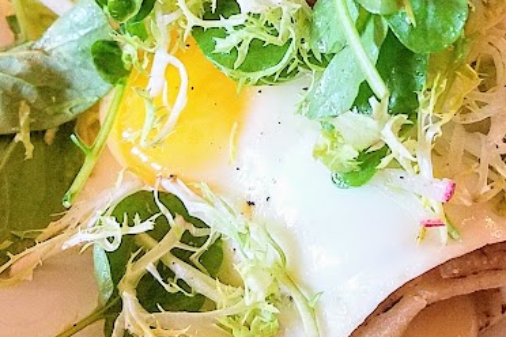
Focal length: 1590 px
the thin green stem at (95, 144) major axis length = 1.2 inches
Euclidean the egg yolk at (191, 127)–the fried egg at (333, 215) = 1.6 inches
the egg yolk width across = 1.2 inches
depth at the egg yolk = 13.4 inches
